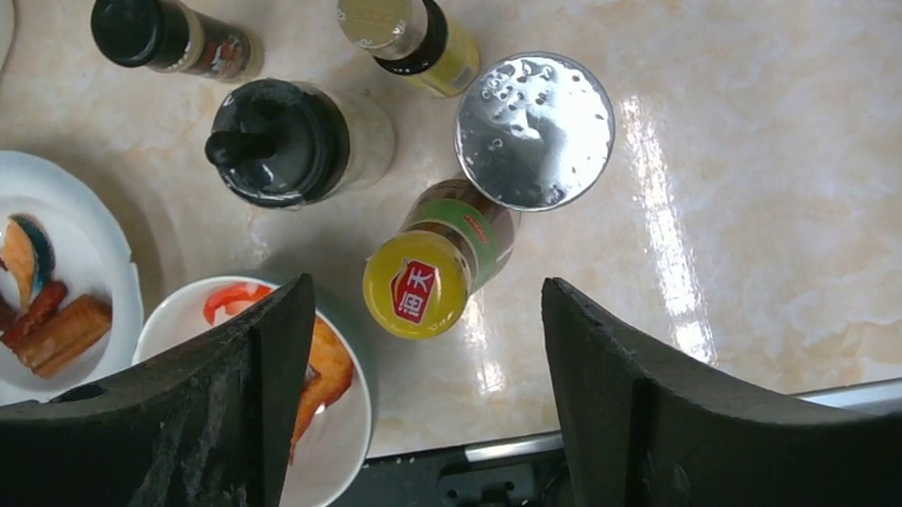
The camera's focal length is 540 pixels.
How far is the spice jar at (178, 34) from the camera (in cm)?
28.2
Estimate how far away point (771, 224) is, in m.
0.320
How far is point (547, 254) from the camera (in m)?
0.347
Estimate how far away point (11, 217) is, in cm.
39.6
